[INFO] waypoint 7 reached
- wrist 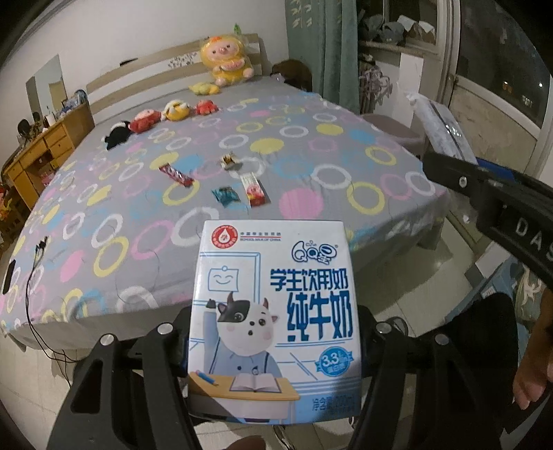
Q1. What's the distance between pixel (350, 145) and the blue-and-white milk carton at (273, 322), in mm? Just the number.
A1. 684

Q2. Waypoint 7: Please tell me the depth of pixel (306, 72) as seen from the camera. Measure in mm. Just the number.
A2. 1410

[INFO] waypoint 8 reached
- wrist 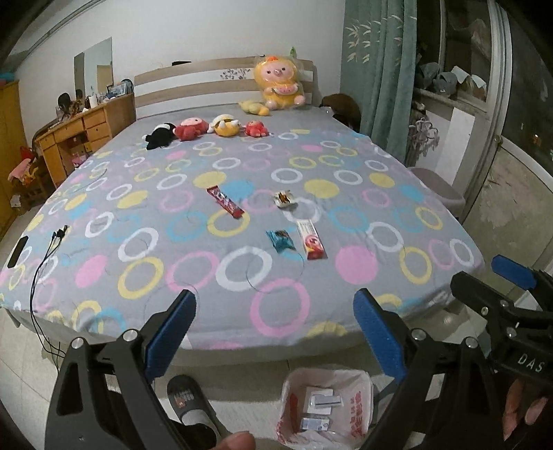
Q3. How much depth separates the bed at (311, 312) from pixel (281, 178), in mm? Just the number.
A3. 330

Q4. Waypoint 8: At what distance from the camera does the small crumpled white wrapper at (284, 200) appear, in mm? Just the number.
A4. 549

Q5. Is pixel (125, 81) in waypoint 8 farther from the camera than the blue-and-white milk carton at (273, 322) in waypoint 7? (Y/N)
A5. Y.

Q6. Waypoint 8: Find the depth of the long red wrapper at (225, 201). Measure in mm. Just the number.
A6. 522

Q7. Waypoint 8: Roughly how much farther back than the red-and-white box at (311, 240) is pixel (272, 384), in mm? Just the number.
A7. 158

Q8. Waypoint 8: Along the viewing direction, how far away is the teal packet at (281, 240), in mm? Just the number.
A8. 425

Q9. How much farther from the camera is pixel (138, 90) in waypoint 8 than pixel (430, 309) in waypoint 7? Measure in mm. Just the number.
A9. 741

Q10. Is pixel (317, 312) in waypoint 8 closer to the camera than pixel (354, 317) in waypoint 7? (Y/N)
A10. N.

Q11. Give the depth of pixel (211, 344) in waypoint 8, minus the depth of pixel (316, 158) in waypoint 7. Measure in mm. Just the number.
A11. -271

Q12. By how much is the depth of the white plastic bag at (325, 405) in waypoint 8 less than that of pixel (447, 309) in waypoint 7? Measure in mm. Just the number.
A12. 182

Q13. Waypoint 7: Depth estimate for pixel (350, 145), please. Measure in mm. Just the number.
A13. 622

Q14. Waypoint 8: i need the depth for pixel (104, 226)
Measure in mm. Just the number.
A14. 465

